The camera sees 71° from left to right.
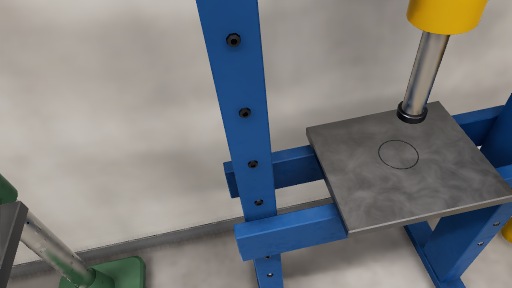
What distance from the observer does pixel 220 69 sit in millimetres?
537

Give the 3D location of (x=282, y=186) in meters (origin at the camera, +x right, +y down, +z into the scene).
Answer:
(0.079, 0.127, 1.068)

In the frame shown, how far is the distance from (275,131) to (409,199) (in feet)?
2.127

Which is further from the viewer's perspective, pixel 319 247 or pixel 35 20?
pixel 319 247

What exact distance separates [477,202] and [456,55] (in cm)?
68.4

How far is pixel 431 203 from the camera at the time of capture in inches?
32.19

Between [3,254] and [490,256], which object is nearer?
[3,254]

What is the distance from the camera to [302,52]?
1145mm

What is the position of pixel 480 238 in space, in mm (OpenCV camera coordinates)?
(779, 328, 1239)

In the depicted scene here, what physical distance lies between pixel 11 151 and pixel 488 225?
1.610m

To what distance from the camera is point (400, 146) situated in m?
0.937

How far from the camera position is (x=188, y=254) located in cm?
177.9

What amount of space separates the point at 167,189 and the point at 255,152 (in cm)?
92.9

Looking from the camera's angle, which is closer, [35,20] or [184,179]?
[35,20]

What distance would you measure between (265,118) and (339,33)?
2.054 ft

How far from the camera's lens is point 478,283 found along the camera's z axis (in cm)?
156.3

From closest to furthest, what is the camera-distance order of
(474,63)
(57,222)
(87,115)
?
(87,115) → (474,63) → (57,222)

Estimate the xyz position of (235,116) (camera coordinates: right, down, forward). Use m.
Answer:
(-0.035, -0.047, 0.611)

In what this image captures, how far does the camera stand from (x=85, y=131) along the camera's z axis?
1211mm

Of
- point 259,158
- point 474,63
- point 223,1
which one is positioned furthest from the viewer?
point 474,63

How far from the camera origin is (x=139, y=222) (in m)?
1.657

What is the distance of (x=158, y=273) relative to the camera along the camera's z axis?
1.727m

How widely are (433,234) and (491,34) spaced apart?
81.3cm
